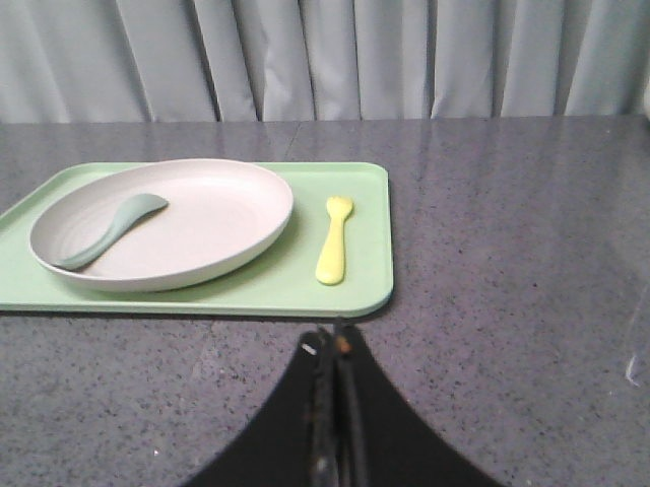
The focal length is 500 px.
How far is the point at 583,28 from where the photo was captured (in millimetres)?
662

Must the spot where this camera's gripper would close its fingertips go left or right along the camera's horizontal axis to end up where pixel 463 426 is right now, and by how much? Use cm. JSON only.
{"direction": "right", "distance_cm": 7.5}

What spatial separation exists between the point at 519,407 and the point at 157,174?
41.5cm

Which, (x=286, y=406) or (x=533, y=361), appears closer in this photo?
(x=286, y=406)

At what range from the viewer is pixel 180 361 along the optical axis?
32.9 cm

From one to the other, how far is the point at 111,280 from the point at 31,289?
95mm

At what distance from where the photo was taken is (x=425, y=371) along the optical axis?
1.022 feet

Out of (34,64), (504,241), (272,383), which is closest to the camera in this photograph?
(272,383)

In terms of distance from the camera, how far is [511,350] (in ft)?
1.065

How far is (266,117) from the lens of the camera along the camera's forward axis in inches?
30.44

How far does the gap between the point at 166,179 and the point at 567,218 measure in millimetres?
403

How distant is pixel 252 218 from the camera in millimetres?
479

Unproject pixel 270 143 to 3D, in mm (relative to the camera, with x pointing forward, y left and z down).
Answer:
(678, 69, -120)

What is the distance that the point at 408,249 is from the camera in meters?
0.434

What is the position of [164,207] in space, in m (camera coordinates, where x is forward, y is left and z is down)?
(0.504, 0.158, -0.024)

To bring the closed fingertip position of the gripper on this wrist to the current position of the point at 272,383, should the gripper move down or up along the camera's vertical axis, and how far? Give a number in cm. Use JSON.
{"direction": "down", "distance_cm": 6.1}

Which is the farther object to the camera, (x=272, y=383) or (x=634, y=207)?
(x=634, y=207)

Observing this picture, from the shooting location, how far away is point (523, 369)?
1.016 ft

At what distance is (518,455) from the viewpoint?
0.261m

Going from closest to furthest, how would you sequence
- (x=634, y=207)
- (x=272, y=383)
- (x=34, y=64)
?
(x=272, y=383)
(x=634, y=207)
(x=34, y=64)

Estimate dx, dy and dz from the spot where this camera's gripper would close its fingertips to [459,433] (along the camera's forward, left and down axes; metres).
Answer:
(0.157, -0.072, 0.078)

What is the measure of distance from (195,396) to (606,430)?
0.232m

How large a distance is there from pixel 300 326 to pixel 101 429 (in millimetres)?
137

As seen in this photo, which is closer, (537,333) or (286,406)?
(286,406)

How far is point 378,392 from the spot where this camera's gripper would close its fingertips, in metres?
0.033

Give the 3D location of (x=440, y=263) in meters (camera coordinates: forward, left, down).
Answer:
(0.412, -0.098, 0.026)

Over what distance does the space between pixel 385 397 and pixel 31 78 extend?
2.871 feet
